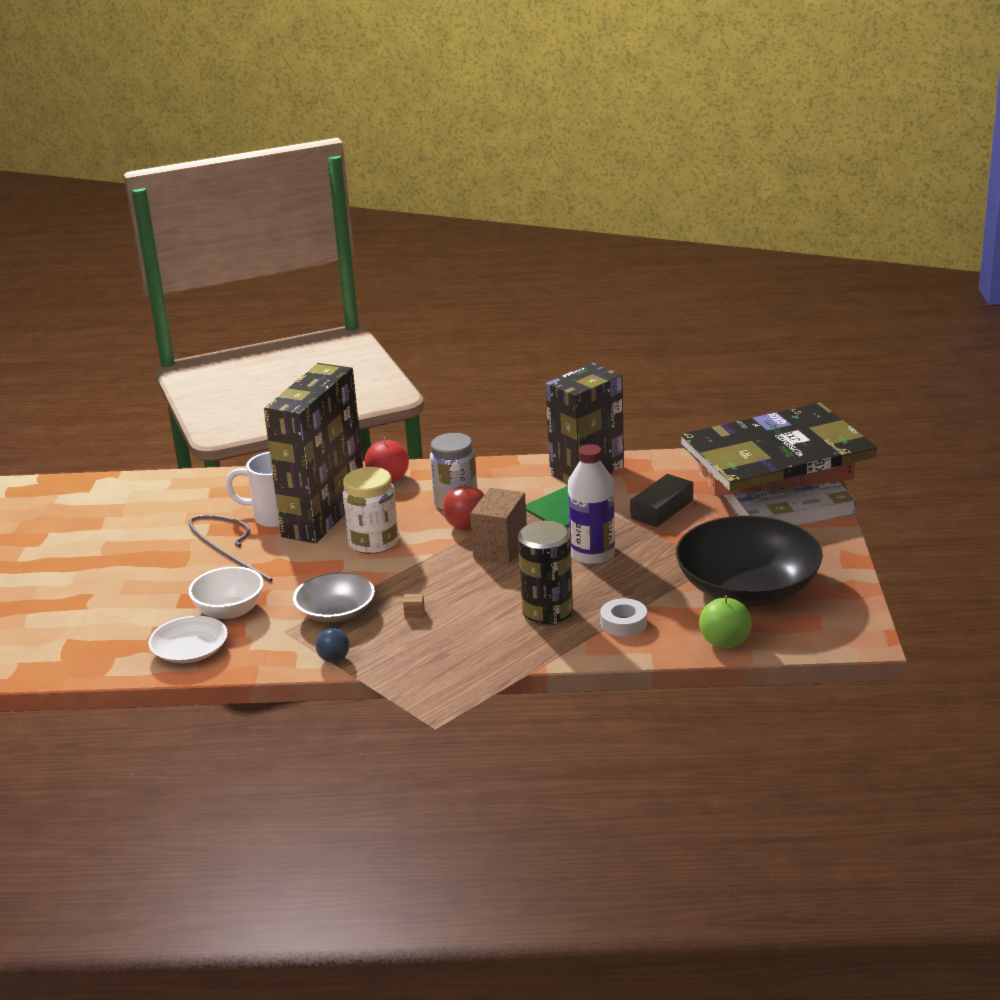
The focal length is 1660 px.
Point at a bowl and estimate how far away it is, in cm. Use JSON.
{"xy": [749, 558], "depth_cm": 223.3}
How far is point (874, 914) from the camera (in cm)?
250.5
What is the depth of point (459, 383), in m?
4.208
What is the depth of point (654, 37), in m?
4.730
